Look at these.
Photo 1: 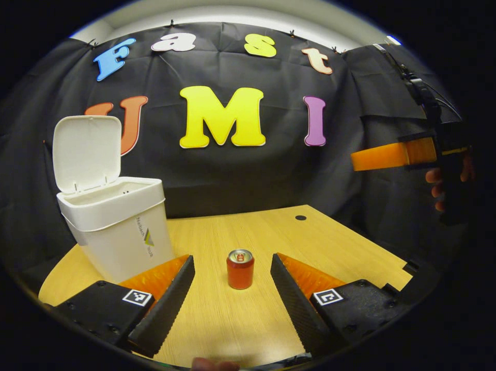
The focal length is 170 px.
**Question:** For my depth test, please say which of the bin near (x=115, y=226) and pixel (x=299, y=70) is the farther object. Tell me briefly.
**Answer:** Pixel (x=299, y=70) is further.

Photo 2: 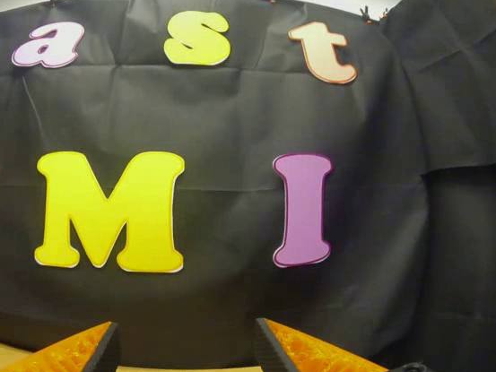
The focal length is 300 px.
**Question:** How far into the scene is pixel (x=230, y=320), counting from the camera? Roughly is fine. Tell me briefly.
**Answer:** 60 cm, roughly.

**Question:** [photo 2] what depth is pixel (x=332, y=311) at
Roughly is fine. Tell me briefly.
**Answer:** Looks like 64 cm.

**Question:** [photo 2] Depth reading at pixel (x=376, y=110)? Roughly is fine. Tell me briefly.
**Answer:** Roughly 80 cm.

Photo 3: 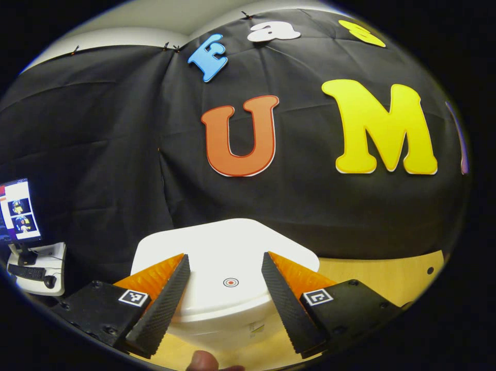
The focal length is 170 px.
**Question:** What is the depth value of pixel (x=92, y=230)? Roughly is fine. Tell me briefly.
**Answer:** Estimated at 50 cm.

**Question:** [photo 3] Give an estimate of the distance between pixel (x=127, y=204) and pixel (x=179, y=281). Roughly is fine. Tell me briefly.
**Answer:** roughly 72 cm

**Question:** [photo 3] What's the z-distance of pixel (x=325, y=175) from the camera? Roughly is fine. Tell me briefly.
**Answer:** I'd say 39 cm.

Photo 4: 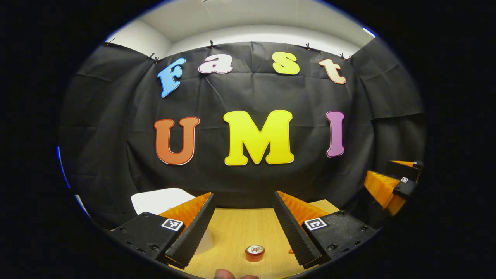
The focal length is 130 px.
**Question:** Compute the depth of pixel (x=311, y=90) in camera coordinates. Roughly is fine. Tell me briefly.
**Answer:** That's 57 cm.

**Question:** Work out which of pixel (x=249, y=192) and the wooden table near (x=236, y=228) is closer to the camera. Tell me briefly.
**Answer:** Going with the wooden table near (x=236, y=228).

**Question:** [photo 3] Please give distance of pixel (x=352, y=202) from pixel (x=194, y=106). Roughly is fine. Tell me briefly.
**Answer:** Around 68 cm, point to point.

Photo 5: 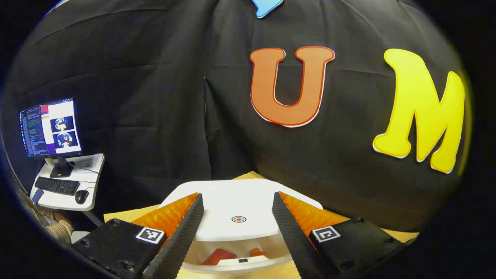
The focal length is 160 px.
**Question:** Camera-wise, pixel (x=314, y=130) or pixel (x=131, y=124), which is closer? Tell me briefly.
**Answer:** Pixel (x=314, y=130) is closest.

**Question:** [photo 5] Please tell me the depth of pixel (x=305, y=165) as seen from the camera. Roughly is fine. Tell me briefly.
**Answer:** Close to 46 cm.

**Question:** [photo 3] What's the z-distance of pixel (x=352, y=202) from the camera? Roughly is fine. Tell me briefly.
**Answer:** It's 36 cm away.

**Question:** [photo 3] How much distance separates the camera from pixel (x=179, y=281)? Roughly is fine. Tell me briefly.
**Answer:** Looks like 10 cm.

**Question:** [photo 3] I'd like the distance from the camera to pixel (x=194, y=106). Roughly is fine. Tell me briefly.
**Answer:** Roughly 59 cm.

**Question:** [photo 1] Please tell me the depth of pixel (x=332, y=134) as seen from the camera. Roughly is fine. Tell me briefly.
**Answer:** Its depth is about 72 cm.

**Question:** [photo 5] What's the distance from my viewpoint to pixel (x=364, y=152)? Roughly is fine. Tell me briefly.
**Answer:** 31 cm or so.

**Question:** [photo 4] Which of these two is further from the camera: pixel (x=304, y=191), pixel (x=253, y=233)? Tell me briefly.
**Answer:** That's pixel (x=304, y=191).

